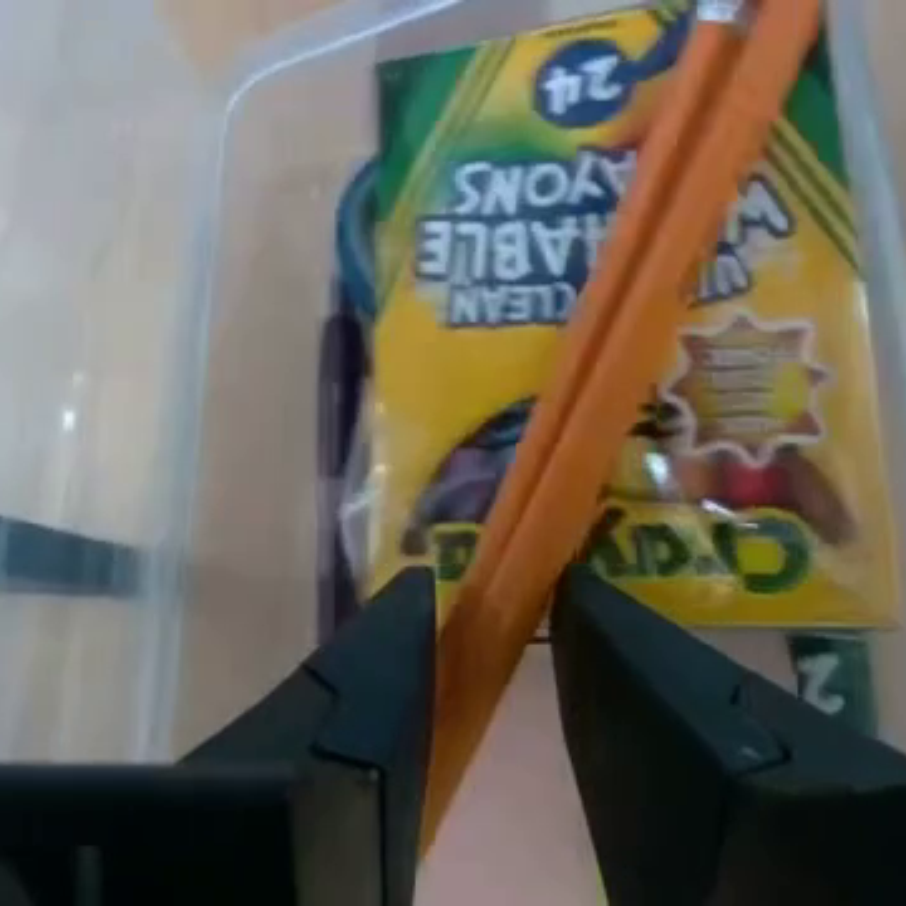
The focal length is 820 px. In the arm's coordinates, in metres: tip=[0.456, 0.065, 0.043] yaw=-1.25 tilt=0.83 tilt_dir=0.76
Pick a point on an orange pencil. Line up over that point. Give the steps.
Orange pencil: pixel (612, 403)
Going straight down, the gripper lands at: (477, 602)
Offset right in the picture ≈ 0.021 m
Offset up in the picture ≈ 0.024 m
Picture right, in the arm's axes = (cos(yaw), sin(yaw)) = (cos(-1.25), sin(-1.25)) = (0.315, -0.949)
Picture up, in the arm's axes = (-sin(yaw), cos(yaw)) = (0.949, 0.315)
Move = offset right × picture right + offset up × picture up = 0.021 × (0.315, -0.949) + 0.024 × (0.949, 0.315) = (0.029, -0.012) m
Target = tip + move = (0.456, 0.065) + (0.029, -0.012) = (0.485, 0.053) m
Length of the move = √(0.029² + (-0.012)²) = 0.031 m
Lined up before moving (within 0.02 m)? 0.031 ≥ 0.02, so no
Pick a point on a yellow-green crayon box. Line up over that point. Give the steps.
Yellow-green crayon box: pixel (698, 381)
Going straight down, the gripper lands at: (477, 602)
Offset right in the picture ≈ 0.032 m
Offset up in the picture ≈ 0.028 m
Picture right, in the arm's axes = (cos(yaw), sin(yaw)) = (cos(-1.25), sin(-1.25)) = (0.315, -0.949)
Picture up, in the arm's axes = (-sin(yaw), cos(yaw)) = (0.949, 0.315)
Move = offset right × picture right + offset up × picture up = 0.032 × (0.315, -0.949) + 0.028 × (0.949, 0.315) = (0.037, -0.022) m
Target = tip + move = (0.456, 0.065) + (0.037, -0.022) = (0.493, 0.043) m
Length of the move = √(0.037² + (-0.022)²) = 0.043 m
Lined up before moving (within 0.02 m)? 0.043 ≥ 0.02, so no
